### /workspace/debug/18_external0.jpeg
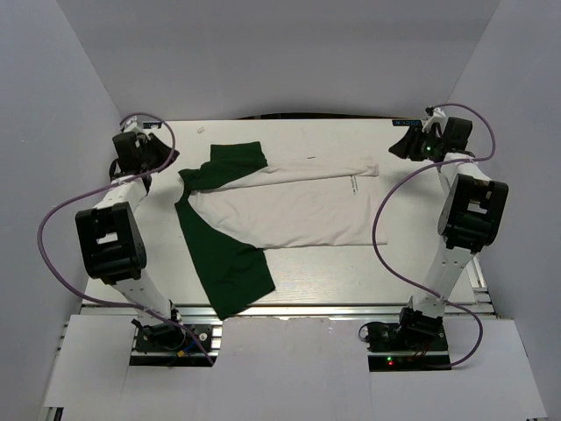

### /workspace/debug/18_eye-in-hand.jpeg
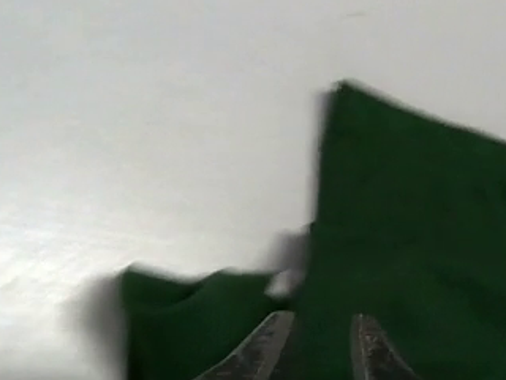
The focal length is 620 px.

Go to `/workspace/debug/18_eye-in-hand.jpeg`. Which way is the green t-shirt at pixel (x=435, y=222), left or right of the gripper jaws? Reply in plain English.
Right, as far as I can tell.
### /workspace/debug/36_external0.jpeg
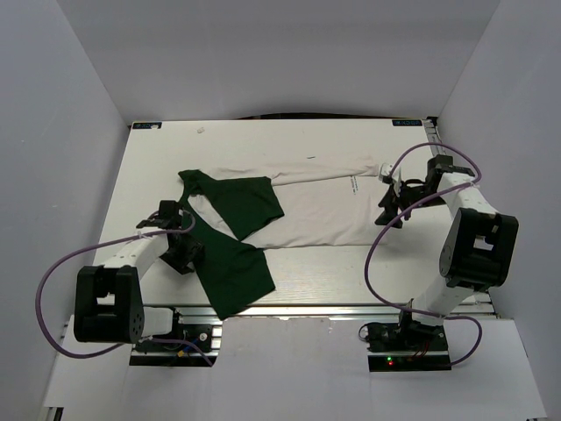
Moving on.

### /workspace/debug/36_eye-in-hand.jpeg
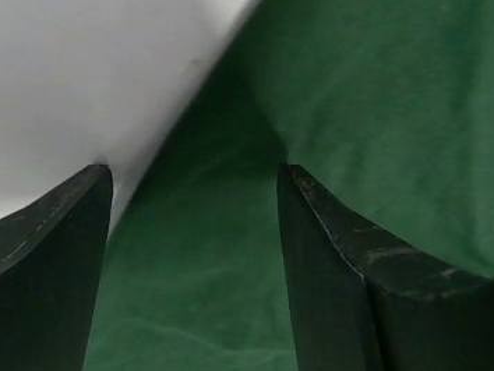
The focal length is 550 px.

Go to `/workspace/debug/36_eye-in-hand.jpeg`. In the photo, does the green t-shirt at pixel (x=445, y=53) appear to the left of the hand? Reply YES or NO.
NO.
